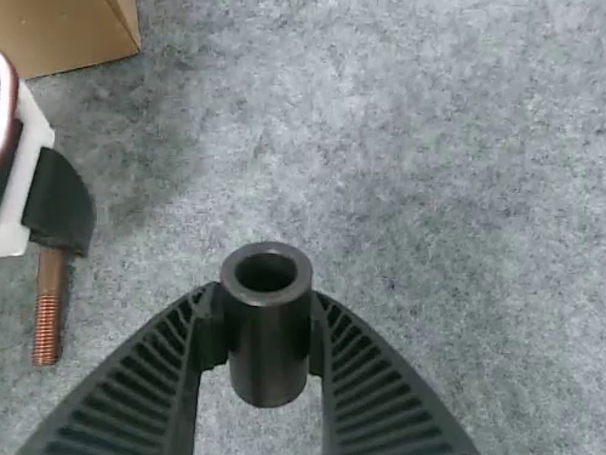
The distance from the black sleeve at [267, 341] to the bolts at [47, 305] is 14.3 cm.
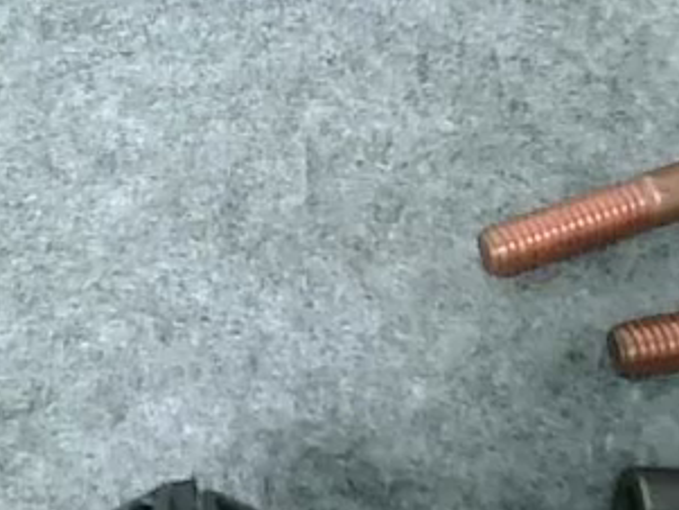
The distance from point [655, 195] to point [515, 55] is 4.2 cm.
